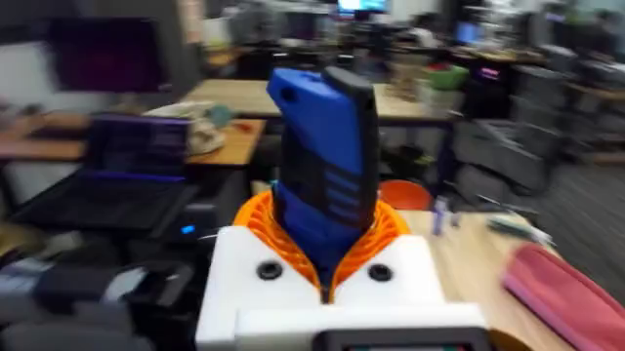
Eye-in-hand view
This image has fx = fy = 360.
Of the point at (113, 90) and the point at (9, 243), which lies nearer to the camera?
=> the point at (9, 243)
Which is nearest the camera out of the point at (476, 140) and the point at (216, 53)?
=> the point at (476, 140)
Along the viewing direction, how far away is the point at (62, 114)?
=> around 1.87 m
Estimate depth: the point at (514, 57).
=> around 3.62 m
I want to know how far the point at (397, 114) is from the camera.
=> around 2.08 m
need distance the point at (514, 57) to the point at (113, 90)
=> around 3.62 m
